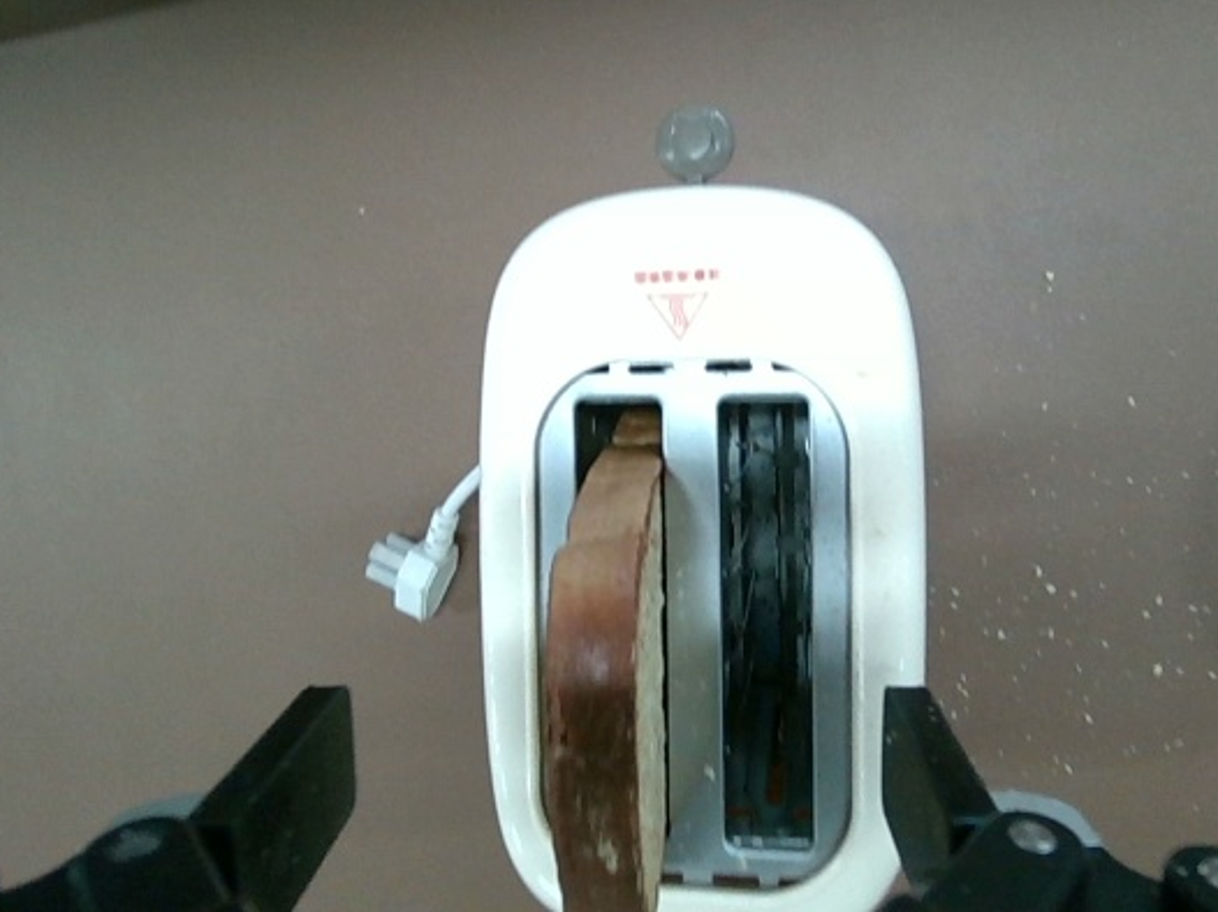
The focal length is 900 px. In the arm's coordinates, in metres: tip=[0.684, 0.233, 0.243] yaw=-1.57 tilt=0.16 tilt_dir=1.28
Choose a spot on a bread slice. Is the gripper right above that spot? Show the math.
Bread slice: at (605, 681)
Going straight down, the gripper lands at: (643, 663)
Error right in the image ≈ -0.007 m
Error up in the image ≈ -0.004 m
Image right, in the arm's axes = (cos(yaw), sin(yaw)) = (cos(-1.57), sin(-1.57)) = (0.001, -1.000)
Image up, in the arm's axes = (-sin(yaw), cos(yaw)) = (1.000, 0.001)
Move = error right * image right + error up * image up = -0.007 * (0.001, -1.000) + (-0.004) * (1.000, 0.001) = (-0.004, 0.007) m
Goal = tip + move = (0.684, 0.233) + (-0.004, 0.007) = (0.680, 0.240) m
Distance to move = sqrt((-0.004)^2 + 0.007^2) = 0.008 m
Lined up (within 0.02 m)? 0.008 < 0.02, so yes
